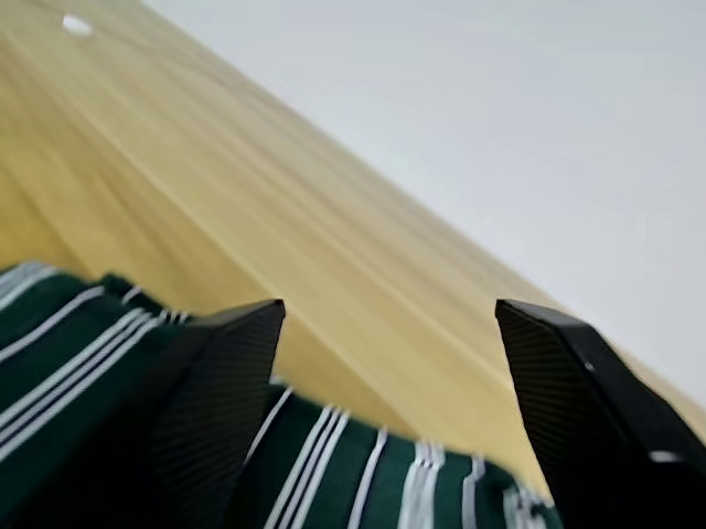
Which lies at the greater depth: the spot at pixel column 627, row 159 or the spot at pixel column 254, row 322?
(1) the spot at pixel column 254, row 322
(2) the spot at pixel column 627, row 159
2

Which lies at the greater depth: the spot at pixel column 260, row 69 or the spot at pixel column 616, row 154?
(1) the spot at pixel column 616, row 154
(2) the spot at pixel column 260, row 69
2

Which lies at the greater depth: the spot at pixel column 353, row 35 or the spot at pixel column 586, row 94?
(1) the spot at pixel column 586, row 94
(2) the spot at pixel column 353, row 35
2

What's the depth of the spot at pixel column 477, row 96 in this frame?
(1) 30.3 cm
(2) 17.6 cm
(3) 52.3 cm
3

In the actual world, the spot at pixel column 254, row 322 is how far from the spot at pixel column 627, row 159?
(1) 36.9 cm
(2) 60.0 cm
2

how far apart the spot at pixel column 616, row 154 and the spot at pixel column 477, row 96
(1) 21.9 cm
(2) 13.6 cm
1

